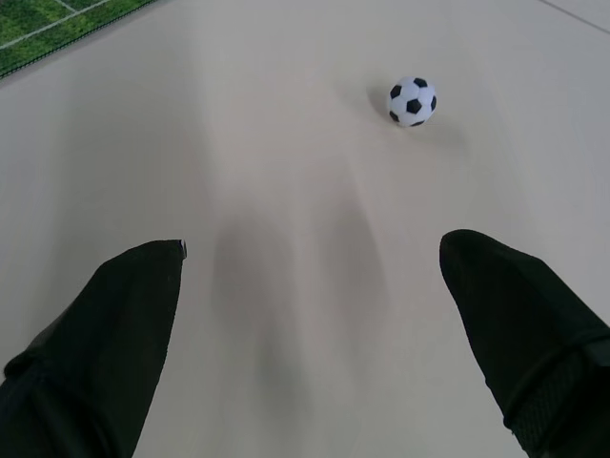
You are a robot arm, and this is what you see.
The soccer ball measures 2.2 centimetres across.
